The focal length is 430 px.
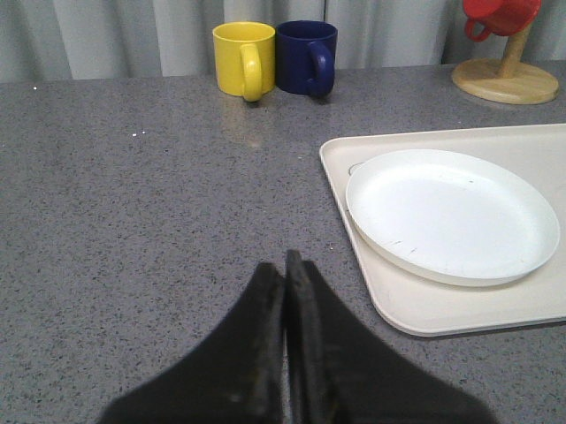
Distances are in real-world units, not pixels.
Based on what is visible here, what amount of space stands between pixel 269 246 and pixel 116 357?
0.147 m

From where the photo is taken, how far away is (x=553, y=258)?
0.368m

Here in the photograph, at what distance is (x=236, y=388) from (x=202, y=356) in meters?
0.012

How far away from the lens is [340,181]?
457 millimetres

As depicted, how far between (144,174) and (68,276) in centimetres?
14.6

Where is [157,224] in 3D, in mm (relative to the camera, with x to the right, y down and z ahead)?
(-116, 30, 402)

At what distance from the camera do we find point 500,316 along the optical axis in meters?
0.321

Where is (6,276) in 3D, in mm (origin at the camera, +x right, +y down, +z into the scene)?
(-223, 68, 353)

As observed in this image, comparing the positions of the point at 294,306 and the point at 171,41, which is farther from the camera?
the point at 171,41

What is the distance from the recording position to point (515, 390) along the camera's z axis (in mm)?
278

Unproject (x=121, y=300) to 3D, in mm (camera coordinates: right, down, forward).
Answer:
(-124, 83, 333)

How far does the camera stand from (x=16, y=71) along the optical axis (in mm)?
663

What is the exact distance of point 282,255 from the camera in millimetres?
371

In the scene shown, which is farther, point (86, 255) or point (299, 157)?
point (299, 157)

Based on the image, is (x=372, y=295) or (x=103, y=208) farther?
(x=103, y=208)

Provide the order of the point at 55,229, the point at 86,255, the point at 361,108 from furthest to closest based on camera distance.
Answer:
the point at 361,108, the point at 55,229, the point at 86,255

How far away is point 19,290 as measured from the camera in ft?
1.122

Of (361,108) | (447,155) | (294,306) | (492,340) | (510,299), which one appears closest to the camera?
(294,306)

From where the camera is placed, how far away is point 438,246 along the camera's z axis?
0.376 metres

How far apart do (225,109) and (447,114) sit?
298 millimetres

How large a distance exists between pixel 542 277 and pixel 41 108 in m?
0.615

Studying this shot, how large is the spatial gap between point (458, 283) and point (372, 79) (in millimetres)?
414

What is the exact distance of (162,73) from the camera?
0.690 meters
